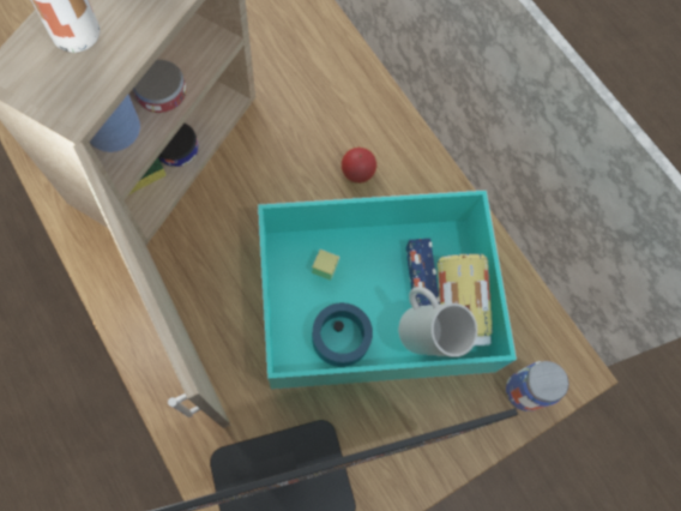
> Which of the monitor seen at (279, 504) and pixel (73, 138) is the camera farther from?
The monitor seen at (279, 504).
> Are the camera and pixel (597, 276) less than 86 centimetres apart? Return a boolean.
False
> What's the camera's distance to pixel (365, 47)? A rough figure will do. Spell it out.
One hundred forty centimetres.
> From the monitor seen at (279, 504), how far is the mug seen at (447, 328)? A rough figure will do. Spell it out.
Forty centimetres.
